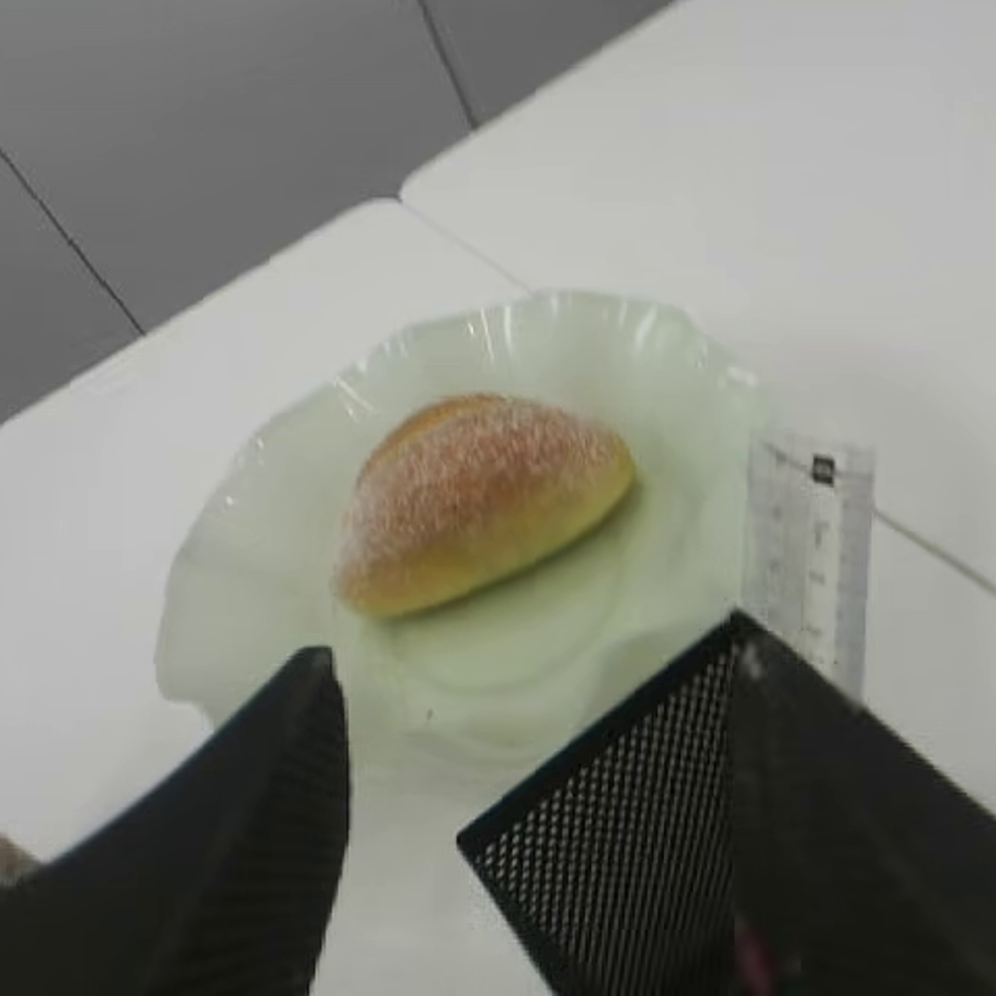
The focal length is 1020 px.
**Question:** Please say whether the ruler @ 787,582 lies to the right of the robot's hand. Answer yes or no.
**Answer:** yes

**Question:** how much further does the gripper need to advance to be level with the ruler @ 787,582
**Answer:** approximately 61 mm

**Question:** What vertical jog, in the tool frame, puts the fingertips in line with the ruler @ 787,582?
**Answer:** 25 mm down

